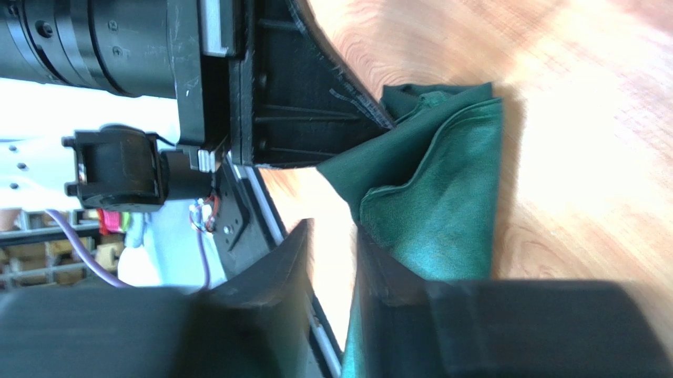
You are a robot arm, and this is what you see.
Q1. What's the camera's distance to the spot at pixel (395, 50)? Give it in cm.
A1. Approx. 21.0 centimetres.

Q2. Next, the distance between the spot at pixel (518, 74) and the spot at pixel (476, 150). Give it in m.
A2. Approx. 0.039 metres.

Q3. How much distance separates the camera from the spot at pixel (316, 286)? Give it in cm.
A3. Approx. 28.8 centimetres.

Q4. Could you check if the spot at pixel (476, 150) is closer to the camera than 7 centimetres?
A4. No.

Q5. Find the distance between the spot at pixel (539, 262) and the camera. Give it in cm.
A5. Approx. 15.2 centimetres.

